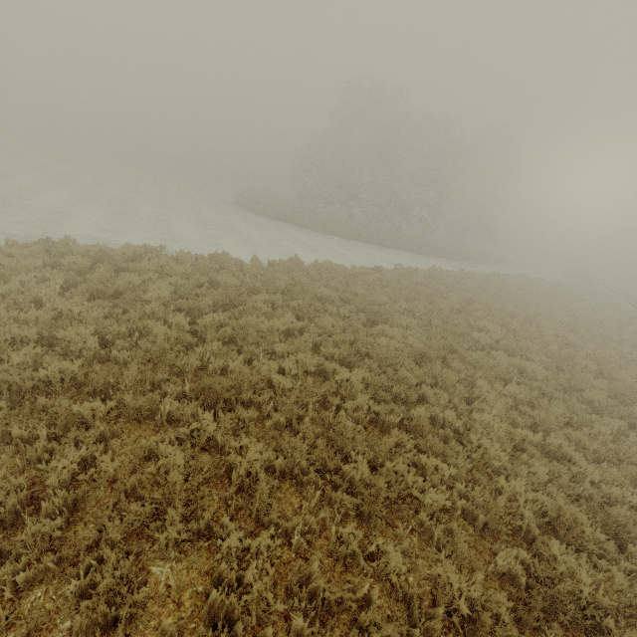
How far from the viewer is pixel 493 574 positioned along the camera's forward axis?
13.8 feet

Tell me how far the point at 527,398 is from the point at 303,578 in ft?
23.9

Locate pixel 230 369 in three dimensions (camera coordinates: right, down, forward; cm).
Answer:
(-174, 101, 630)

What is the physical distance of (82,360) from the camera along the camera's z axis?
5695 millimetres

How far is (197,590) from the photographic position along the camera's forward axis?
3311 mm

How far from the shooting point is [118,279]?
880 centimetres

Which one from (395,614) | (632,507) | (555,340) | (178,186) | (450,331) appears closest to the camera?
(395,614)

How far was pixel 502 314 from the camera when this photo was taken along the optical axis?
14.9m

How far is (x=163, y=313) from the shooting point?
7.77 metres

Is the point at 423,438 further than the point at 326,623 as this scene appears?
Yes

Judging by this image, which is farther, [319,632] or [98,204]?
[98,204]

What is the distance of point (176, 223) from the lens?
2067 cm

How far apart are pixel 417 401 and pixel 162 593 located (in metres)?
5.86

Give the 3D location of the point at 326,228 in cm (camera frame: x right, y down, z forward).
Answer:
(85, -904, 3197)

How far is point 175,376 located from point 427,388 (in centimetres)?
548

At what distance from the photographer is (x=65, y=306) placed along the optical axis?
22.2 feet

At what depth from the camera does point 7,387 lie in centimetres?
494

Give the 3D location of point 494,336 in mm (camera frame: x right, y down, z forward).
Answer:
(6640, 696, 12039)

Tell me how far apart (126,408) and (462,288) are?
61.8ft

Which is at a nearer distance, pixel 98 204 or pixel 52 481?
pixel 52 481

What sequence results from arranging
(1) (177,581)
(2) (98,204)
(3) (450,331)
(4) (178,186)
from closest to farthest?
1. (1) (177,581)
2. (3) (450,331)
3. (2) (98,204)
4. (4) (178,186)
